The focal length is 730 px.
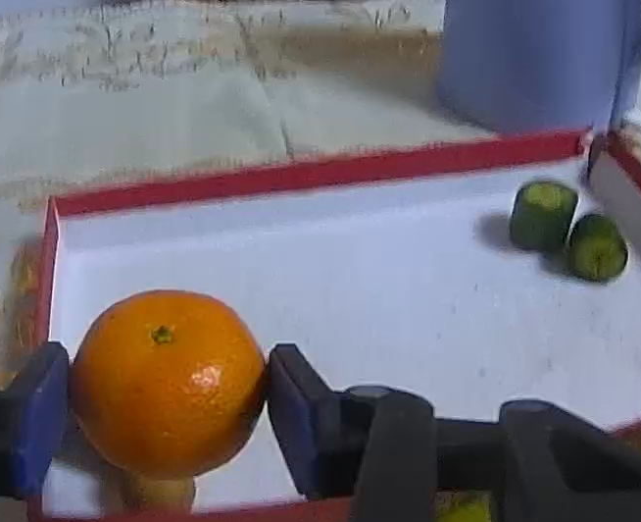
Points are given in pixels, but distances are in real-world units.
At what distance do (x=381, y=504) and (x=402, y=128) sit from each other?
0.425m

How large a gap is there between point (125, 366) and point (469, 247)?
269 mm

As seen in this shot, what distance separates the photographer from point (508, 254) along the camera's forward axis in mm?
377

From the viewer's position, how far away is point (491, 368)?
12.50 inches

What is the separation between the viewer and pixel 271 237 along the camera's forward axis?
1.241ft

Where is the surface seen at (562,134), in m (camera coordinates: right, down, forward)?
(0.145, -0.070, 0.411)

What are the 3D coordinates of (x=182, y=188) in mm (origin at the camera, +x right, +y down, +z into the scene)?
(-70, -37, 365)

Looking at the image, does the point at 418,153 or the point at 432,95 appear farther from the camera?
the point at 432,95

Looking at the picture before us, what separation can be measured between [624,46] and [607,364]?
9.09 inches

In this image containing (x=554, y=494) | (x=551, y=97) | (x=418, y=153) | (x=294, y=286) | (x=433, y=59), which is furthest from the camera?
(x=433, y=59)

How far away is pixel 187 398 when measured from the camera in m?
0.136

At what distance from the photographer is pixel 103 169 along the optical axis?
432 mm

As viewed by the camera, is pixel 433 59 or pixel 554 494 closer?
pixel 554 494

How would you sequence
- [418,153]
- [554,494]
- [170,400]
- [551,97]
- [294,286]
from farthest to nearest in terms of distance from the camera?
[551,97]
[418,153]
[294,286]
[170,400]
[554,494]

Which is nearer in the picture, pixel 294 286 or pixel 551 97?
pixel 294 286

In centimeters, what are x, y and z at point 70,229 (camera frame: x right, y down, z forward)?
(-12.6, -1.5, 35.4)

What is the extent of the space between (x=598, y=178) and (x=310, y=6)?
361 mm

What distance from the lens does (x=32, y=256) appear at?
14.24 inches

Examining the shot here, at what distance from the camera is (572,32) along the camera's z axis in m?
0.432

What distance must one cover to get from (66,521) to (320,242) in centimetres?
20.4

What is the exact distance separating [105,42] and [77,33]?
3.7cm

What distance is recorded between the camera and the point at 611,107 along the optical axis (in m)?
0.471

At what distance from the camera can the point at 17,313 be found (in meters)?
0.328
